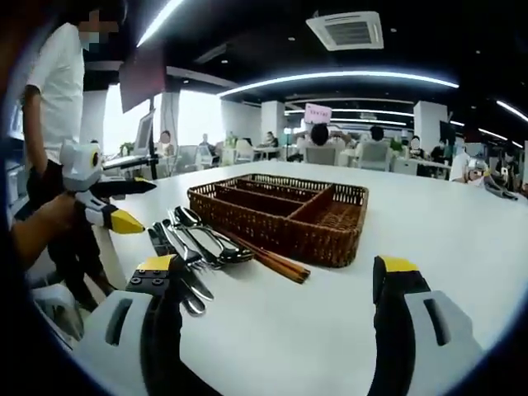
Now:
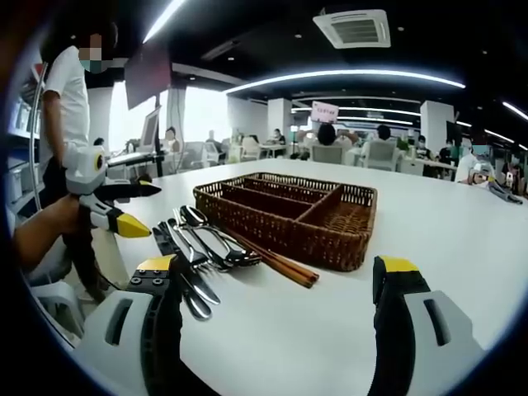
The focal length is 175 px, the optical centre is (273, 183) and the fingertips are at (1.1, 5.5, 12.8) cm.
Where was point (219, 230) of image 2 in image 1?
[213, 229]
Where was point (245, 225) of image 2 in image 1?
[238, 225]
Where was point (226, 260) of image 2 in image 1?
[219, 258]
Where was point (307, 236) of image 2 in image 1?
[298, 233]
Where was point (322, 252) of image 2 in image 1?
[313, 248]
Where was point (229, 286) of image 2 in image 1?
[223, 283]
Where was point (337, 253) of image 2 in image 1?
[328, 250]
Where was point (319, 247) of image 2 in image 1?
[310, 244]
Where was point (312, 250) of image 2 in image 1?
[303, 247]
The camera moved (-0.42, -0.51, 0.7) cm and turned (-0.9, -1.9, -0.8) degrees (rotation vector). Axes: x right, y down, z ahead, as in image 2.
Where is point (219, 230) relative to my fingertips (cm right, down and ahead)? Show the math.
Same point in image 1: (213, 229)
Lens distortion: small
With the camera's turn undone = (213, 229) rotated by (0.9, 1.9, 0.8) degrees = (219, 225)
Disparity in y = 225 - 230 = -5 px, too small to triangulate
Depth by eye ~ 29.3 cm
Right of the camera ~ -9.6 cm
Down from the camera ~ 8.3 cm
Offset = (right, down, depth) - fingertips = (-9.6, 8.3, 29.3) - (1.1, 5.5, 12.8) = (-10.7, 2.8, 16.5) cm
Between the fingers? no
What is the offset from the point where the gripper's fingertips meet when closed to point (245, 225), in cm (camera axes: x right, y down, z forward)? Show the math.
Same point in image 1: (238, 225)
Lens distortion: small
With the camera's turn undone = (238, 225) rotated by (0.9, 1.9, 0.8) degrees = (244, 221)
Disparity in y = 221 - 225 = -4 px, too small to triangulate
Depth by eye ~ 27.2 cm
Right of the camera ~ -4.5 cm
Down from the camera ~ 6.7 cm
Offset = (right, down, depth) - fingertips = (-4.5, 6.7, 27.2) - (1.1, 5.5, 12.8) = (-5.6, 1.2, 14.4) cm
Between the fingers? no
